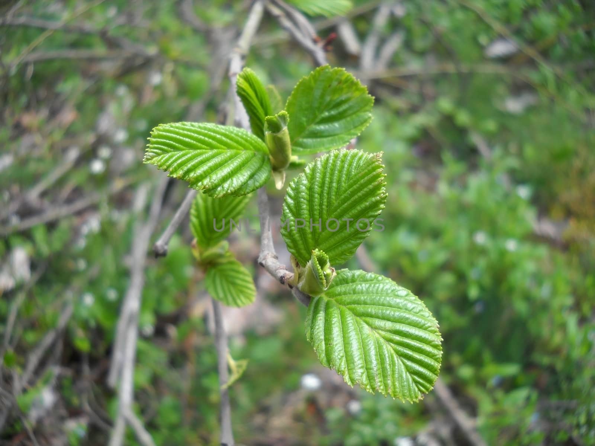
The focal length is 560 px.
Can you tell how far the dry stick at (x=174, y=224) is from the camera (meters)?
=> 0.217
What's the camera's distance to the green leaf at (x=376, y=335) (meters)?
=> 0.183
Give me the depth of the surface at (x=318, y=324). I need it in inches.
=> 7.2
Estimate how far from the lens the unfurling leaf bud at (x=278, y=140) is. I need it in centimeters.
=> 19.7
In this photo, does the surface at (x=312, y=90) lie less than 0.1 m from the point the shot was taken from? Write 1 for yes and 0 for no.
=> 0
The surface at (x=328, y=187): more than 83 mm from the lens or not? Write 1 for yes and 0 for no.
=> 1
